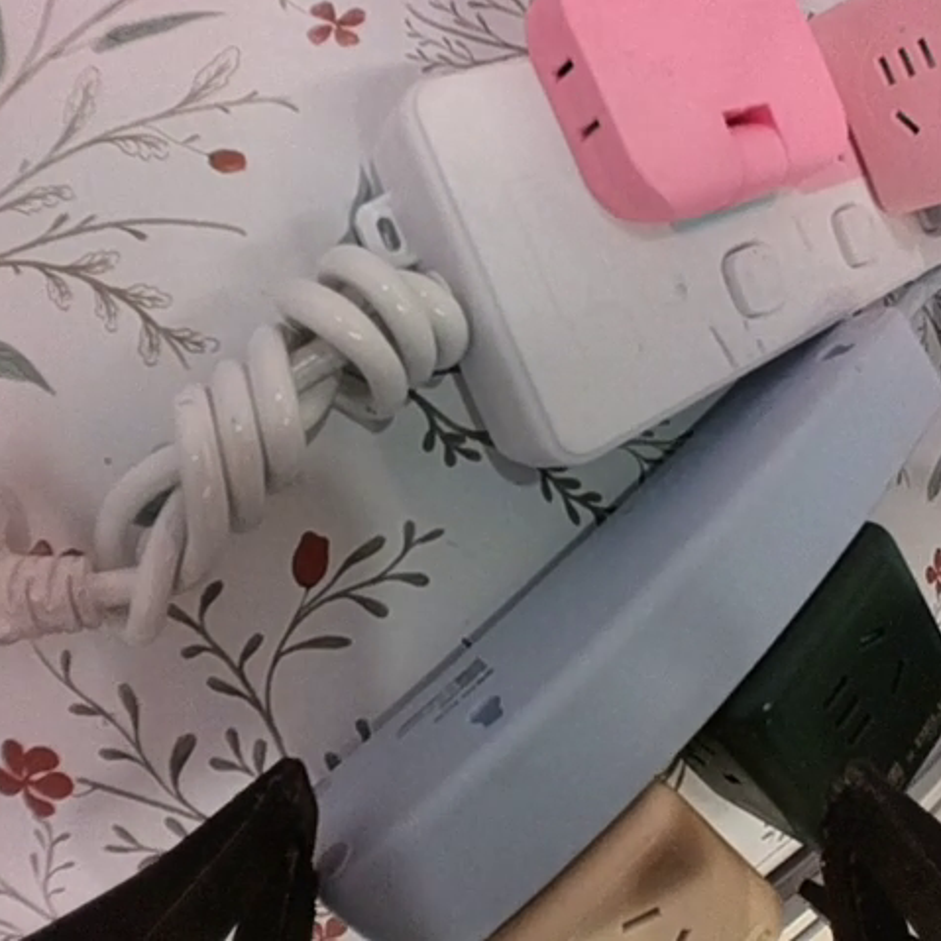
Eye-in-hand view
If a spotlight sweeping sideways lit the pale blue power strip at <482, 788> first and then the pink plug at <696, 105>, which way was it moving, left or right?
right
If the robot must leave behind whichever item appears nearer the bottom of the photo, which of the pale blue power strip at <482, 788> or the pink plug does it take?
the pink plug
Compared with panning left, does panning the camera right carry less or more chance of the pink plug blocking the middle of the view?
more
